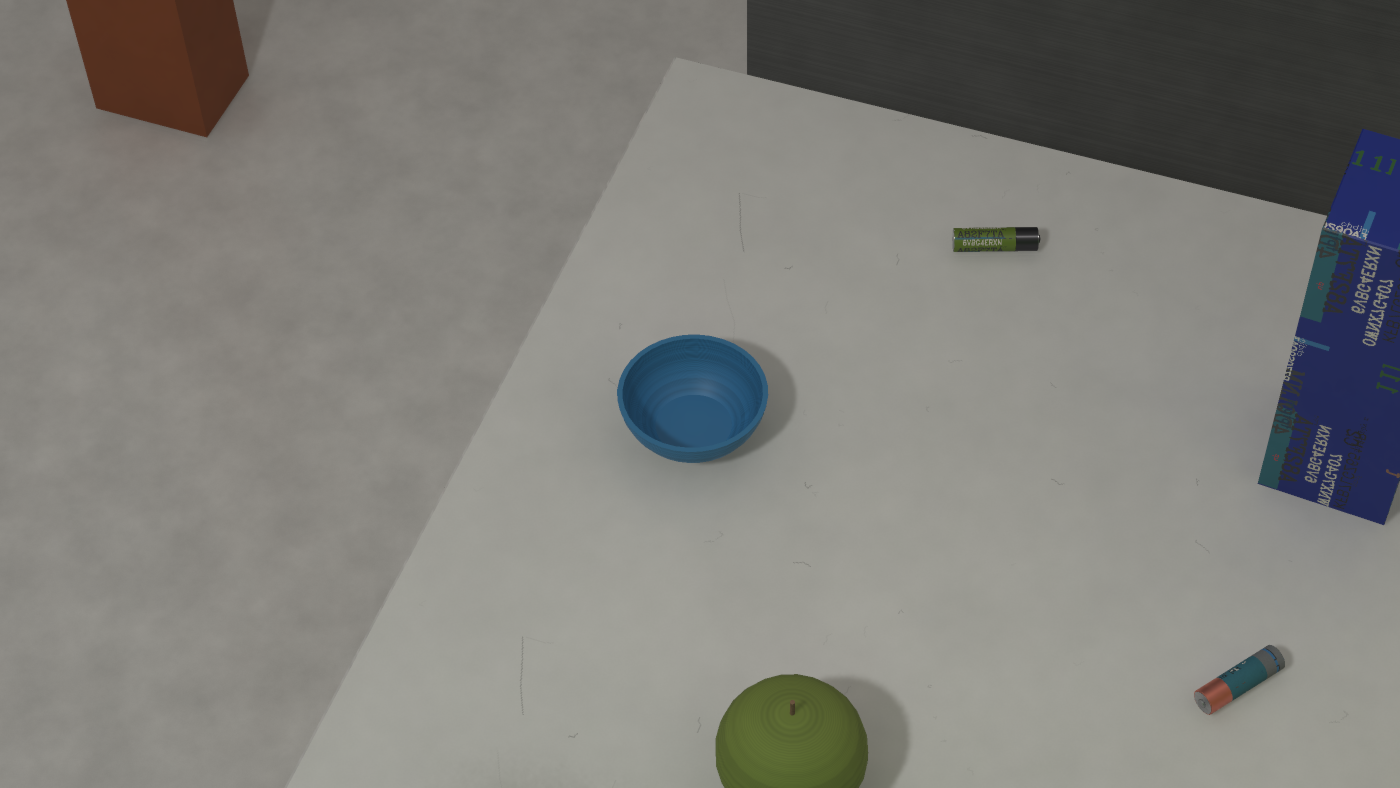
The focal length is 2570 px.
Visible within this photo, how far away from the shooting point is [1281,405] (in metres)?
1.358

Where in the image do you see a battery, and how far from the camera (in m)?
[995,239], 1.514 m

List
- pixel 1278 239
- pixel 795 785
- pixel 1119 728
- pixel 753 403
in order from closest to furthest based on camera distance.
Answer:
pixel 795 785 → pixel 1119 728 → pixel 753 403 → pixel 1278 239

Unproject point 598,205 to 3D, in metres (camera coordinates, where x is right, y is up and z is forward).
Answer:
(-0.061, 0.114, 1.554)

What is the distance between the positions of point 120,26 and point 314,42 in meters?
0.249

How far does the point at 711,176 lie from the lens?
1.568m

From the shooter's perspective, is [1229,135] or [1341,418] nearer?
[1341,418]

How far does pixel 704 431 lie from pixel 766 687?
0.717 ft

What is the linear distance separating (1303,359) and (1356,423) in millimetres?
50

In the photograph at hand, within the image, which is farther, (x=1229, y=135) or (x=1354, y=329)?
(x=1229, y=135)

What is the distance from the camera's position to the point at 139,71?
8.670 feet

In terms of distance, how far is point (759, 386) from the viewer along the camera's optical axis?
1.427m

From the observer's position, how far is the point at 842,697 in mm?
1264

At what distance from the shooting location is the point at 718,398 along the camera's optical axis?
1.451 meters

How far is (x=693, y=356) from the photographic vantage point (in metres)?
1.450

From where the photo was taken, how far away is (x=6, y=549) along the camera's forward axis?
2.361 m

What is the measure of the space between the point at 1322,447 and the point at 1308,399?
3.7cm

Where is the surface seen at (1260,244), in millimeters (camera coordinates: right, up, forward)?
(333, 89, 1525)
